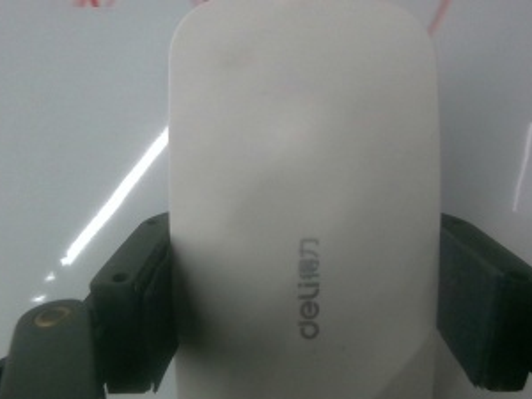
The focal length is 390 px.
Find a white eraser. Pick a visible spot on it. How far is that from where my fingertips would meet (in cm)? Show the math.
Where the fingertips would meet: at (297, 238), depth ~ 11.4 cm
White eraser: at (302, 220), depth ~ 8.7 cm
Forward = object depth - fingertip depth = 8.7 - 11.4 = -2.7 cm
Right of the fingertips ~ -0.1 cm
Down from the fingertips ~ -0.6 cm
Distance = sqrt(forward**2 + right**2 + down**2) = sqrt((-2.7)**2 + (-0.1)**2 + (-0.6)**2) = 2.8 cm
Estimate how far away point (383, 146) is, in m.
0.088
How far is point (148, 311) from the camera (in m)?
0.073
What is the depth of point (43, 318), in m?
0.066
